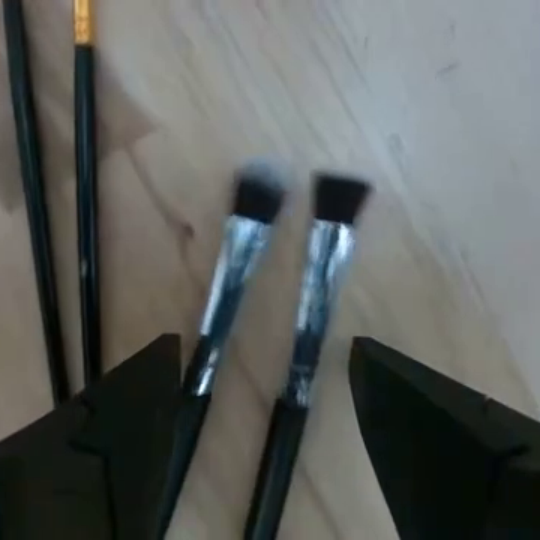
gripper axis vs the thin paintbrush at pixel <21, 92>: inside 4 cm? No.
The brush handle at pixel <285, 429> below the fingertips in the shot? Yes.
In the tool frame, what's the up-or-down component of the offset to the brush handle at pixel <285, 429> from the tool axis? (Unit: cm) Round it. Down 2 cm.
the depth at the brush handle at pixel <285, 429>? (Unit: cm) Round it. Approximately 11 cm.
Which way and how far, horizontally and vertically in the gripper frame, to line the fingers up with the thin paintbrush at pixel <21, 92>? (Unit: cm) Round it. Left 6 cm; up 6 cm.
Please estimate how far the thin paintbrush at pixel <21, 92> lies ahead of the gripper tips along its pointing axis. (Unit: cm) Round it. Approximately 2 cm.
